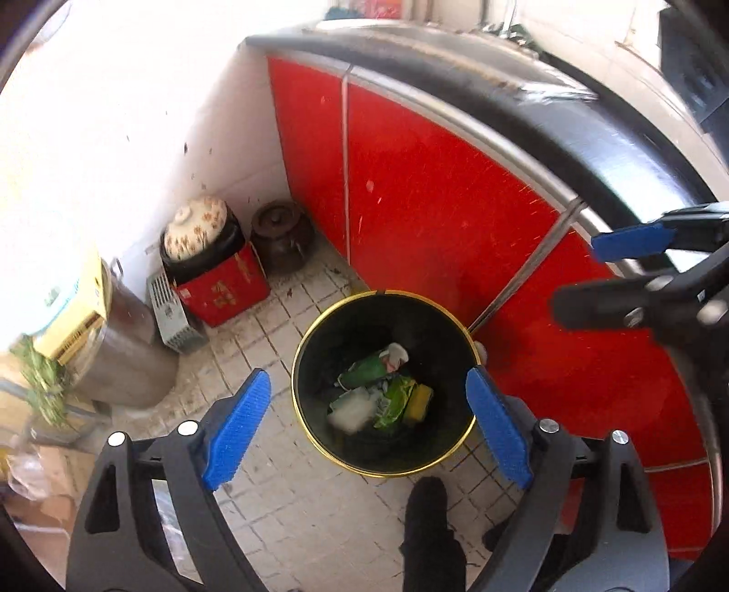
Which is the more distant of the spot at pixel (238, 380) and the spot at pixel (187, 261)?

the spot at pixel (238, 380)

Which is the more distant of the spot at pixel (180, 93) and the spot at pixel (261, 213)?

the spot at pixel (261, 213)

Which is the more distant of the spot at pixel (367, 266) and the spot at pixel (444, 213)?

the spot at pixel (367, 266)

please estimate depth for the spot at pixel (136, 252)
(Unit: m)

0.699 m

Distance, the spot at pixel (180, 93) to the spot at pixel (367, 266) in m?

0.708 m

